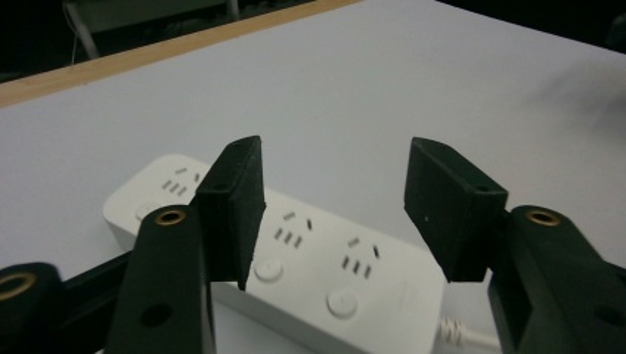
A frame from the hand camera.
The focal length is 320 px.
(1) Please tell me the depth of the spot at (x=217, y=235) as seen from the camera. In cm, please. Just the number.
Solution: 8.1
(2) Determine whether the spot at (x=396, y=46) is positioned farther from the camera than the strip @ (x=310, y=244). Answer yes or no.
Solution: yes
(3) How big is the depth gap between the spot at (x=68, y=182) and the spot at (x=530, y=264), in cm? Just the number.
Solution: 18.7
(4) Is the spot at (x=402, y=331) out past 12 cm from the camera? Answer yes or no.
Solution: yes
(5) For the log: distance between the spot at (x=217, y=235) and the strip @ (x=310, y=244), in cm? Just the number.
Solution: 10.9
